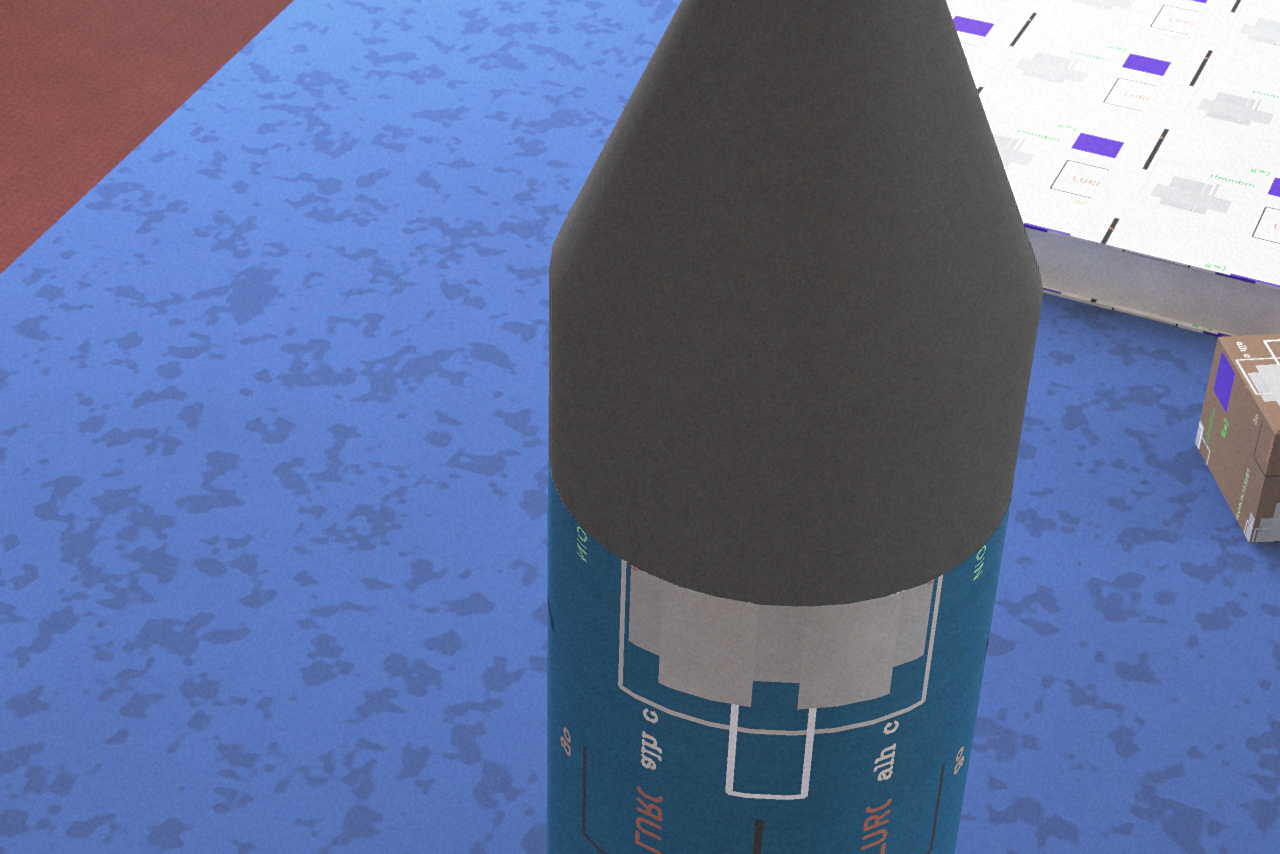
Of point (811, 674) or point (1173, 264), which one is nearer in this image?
point (811, 674)

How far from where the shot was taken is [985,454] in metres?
0.335

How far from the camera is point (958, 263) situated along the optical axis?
0.317m

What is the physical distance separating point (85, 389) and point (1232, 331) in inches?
13.23

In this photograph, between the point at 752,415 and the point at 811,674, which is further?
the point at 811,674

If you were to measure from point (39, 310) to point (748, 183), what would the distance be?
1.323 ft

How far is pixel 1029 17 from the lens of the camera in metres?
0.789

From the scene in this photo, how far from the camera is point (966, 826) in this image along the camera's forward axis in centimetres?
50.5

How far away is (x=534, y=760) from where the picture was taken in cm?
51.8

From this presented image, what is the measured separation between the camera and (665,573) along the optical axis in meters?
0.339

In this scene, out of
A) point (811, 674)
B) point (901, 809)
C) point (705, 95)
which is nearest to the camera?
point (705, 95)

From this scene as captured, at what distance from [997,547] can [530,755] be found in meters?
0.191

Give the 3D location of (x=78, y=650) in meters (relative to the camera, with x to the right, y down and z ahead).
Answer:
(-0.137, 0.054, 0.544)

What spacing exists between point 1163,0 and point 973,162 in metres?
0.517

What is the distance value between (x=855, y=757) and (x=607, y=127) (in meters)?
0.435

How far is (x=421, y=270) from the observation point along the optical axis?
0.686 metres

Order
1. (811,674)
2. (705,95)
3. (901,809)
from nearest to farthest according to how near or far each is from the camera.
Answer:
(705,95)
(811,674)
(901,809)

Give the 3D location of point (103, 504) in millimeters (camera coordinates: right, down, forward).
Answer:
(-142, 20, 590)

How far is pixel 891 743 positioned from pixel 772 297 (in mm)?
87

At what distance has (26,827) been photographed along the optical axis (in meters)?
0.497

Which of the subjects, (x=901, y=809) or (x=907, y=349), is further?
(x=901, y=809)

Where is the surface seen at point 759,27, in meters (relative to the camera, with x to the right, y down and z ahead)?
(0.016, -0.054, 0.305)

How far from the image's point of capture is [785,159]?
1.007 feet
